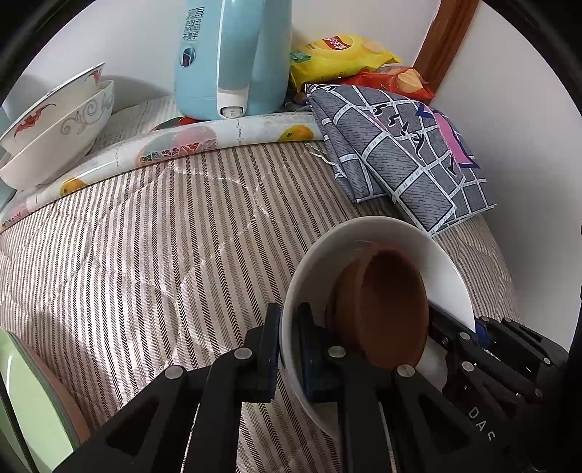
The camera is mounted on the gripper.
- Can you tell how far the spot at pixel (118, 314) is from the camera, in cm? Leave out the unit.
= 11.8
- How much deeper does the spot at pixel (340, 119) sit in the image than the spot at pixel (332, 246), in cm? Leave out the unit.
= 6.6
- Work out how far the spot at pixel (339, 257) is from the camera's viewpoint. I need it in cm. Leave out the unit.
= 11.1
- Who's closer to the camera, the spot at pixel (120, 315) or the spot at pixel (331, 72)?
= spot at pixel (120, 315)
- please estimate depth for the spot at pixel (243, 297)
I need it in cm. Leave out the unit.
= 14.3
